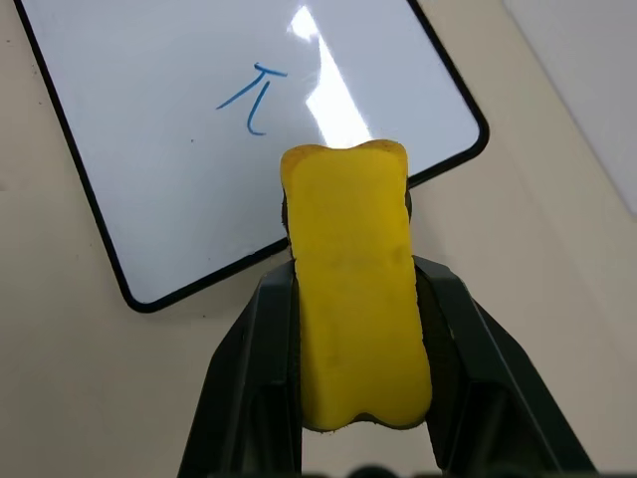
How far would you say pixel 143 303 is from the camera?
0.21 meters

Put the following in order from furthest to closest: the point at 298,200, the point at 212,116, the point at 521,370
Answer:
the point at 212,116 > the point at 298,200 > the point at 521,370

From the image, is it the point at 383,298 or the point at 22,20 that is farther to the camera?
the point at 22,20

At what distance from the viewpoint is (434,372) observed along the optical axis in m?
0.07

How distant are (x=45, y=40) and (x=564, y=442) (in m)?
0.29

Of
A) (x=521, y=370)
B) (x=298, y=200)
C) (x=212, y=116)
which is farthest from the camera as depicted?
(x=212, y=116)

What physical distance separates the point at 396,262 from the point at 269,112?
149mm

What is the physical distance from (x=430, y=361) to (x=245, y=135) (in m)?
0.16

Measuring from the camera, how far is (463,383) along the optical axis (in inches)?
2.43

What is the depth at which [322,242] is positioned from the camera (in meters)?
0.08

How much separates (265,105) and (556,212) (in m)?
0.18

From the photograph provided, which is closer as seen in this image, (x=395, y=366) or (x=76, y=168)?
(x=395, y=366)

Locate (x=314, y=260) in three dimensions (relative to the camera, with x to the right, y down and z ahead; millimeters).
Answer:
(0, 4, 80)

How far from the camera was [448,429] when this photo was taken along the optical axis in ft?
0.21

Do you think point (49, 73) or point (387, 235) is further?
point (49, 73)

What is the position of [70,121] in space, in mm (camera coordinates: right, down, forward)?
(-136, -66, 217)

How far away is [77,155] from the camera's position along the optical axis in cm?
21.6

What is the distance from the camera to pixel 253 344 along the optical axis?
6.5 cm

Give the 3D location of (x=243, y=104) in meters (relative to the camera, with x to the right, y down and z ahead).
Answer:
(-0.037, -0.071, 0.206)

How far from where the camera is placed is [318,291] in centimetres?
7.7

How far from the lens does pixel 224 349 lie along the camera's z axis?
2.64 inches

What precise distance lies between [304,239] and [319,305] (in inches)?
0.57
